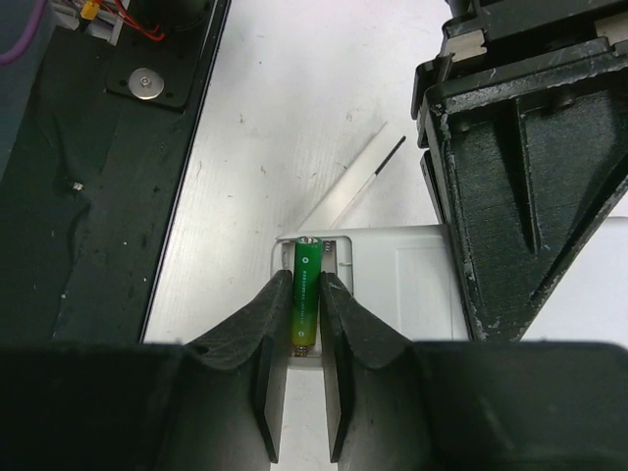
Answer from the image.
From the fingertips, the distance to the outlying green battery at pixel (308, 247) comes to 18 millimeters.
